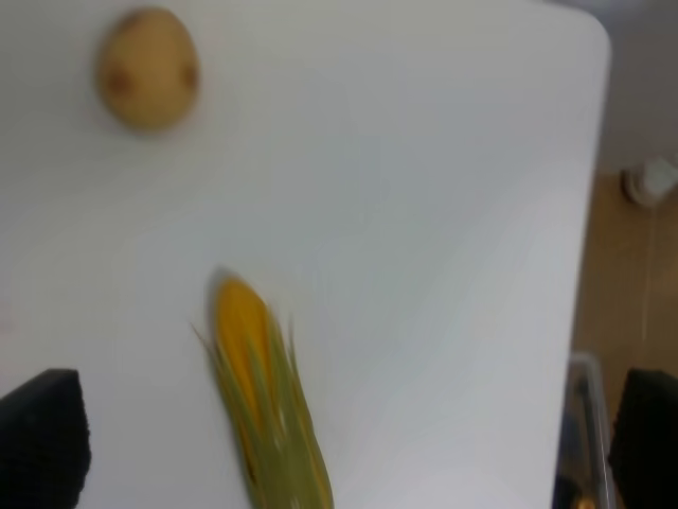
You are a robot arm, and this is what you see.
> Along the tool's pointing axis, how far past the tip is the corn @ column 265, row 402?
roughly 0.229 m
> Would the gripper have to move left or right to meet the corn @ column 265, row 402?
left
